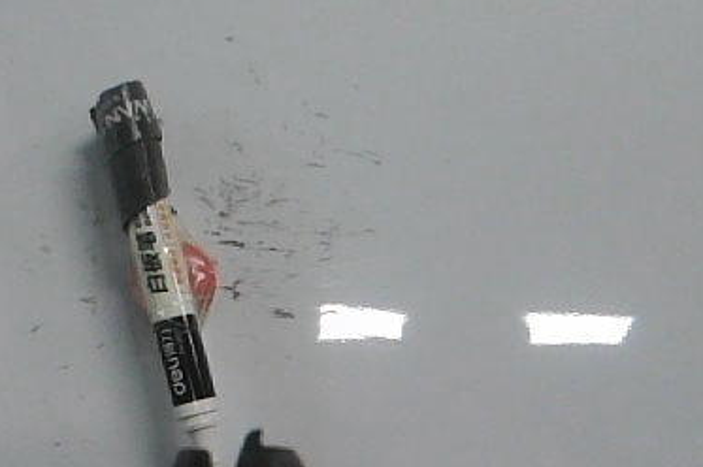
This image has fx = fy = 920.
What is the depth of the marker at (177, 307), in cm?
31.0
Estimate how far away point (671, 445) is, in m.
0.329
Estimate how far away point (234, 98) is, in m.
0.331
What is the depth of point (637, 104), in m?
0.334
